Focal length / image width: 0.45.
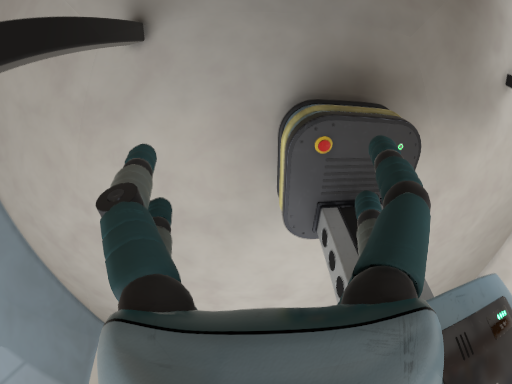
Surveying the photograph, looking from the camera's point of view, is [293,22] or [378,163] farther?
[293,22]

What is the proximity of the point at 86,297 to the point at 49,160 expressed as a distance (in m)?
1.551

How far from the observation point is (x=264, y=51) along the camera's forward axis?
62.4 cm

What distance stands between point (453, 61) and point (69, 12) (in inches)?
59.15

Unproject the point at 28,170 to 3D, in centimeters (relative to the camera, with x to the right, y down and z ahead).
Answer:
(-124.2, -11.7, 80.6)

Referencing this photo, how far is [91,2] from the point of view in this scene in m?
0.445

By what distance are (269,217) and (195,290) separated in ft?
2.663

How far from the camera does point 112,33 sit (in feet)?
1.275

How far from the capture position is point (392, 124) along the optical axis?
1.713 ft

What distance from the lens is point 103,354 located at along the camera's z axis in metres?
0.028

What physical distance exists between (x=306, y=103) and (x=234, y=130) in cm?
27.3

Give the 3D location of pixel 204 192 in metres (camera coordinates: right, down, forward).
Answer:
(-0.214, 0.002, 0.935)

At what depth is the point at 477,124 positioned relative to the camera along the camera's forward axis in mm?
739

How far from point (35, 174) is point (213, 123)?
1052 millimetres

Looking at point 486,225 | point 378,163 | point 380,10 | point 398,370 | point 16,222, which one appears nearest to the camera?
point 398,370

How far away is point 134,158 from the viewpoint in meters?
0.099

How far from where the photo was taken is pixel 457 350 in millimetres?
150

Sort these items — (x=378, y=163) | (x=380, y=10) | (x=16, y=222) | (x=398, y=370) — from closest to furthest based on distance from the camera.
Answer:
(x=398, y=370), (x=378, y=163), (x=380, y=10), (x=16, y=222)

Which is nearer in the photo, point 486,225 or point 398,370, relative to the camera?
point 398,370

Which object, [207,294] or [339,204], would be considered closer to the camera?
[339,204]

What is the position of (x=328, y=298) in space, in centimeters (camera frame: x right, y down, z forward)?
(55.0, 80.8, 155.1)

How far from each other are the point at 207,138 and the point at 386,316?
818 millimetres

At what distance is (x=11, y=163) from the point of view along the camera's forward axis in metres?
0.766
